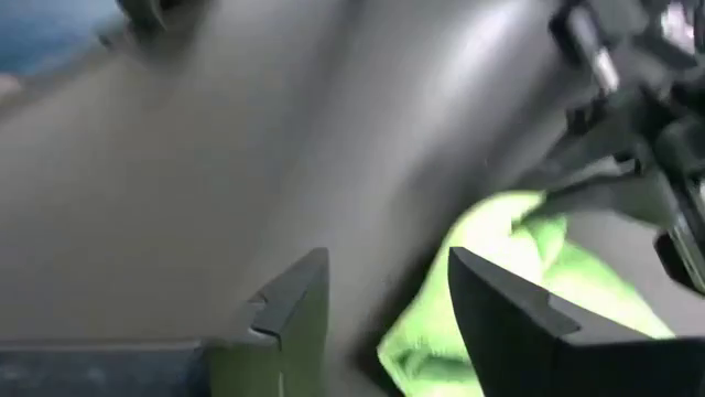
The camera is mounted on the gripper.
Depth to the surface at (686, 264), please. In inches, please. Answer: 7.5 inches
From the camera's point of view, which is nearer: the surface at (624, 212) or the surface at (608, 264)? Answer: the surface at (624, 212)
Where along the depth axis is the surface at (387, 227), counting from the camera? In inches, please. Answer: 7.9 inches
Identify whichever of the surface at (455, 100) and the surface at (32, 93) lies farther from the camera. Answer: the surface at (455, 100)
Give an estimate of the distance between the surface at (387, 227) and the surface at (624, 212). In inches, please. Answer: 5.1 inches
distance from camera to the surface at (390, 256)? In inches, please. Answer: 7.6 inches
